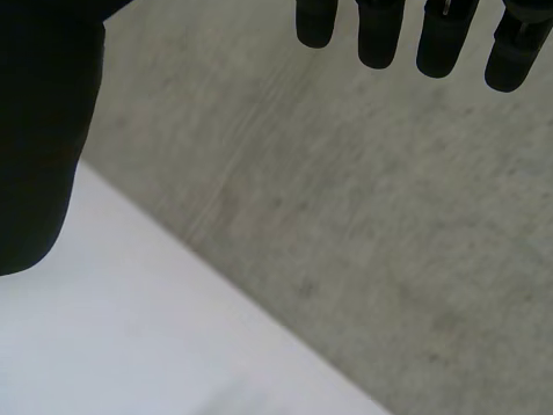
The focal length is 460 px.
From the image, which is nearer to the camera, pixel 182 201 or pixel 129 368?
pixel 129 368

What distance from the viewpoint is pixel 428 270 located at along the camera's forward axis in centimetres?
62.0

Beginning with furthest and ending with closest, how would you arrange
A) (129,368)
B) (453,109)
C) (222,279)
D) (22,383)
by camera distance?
(222,279) > (453,109) > (129,368) > (22,383)

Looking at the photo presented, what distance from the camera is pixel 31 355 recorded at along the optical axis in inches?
14.67

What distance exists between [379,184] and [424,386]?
0.959 feet

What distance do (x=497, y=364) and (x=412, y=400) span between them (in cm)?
12.9

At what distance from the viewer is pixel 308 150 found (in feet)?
2.219

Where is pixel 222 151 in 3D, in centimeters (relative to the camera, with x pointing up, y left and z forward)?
(8.8, 8.5, 72.6)

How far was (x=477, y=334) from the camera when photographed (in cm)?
60.0

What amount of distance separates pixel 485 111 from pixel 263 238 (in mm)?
358

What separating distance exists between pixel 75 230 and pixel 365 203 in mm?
389

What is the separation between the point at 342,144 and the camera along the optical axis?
0.658 m

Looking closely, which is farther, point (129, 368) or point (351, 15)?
point (351, 15)

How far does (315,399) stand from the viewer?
22.03 inches

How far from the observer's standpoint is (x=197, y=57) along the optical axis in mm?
735

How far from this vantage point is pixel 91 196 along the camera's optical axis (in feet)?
2.331

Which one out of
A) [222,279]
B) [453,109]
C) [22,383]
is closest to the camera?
[22,383]

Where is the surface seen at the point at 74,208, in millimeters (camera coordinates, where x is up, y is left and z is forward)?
(-1, 280, 643)

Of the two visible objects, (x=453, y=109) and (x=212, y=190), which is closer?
(x=453, y=109)

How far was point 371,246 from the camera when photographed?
2.123 ft

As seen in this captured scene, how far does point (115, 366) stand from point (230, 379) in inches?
5.22

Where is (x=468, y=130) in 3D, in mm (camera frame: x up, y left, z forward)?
(102, -254, 598)

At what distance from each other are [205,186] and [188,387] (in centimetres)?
36.3
